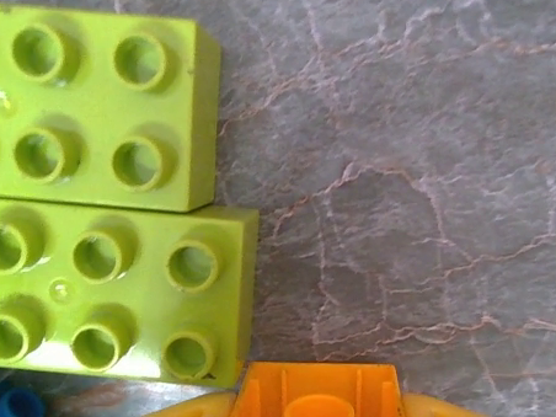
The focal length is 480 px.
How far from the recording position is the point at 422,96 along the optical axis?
0.316 feet

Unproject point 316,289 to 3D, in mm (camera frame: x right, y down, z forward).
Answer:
(8, 18, 103)

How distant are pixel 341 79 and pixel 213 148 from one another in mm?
29

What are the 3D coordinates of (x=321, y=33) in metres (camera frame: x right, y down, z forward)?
(0.009, -0.035, 0.097)

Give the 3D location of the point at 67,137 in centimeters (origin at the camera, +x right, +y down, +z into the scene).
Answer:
(-3.5, -1.2, 8.4)

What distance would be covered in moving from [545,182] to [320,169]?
4.7cm

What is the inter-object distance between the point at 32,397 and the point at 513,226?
4.37 inches

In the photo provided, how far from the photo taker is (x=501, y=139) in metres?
0.10

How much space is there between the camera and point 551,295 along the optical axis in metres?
0.10

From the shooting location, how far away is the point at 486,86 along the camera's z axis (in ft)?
0.31

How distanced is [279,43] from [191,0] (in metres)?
0.02

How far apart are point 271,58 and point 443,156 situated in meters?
0.04

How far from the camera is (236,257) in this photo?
0.276 ft

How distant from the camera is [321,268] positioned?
0.10 metres

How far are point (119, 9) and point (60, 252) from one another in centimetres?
5.0

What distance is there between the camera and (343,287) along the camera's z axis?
10.3 centimetres

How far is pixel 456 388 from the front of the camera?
0.336 ft

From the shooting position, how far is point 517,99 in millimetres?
94
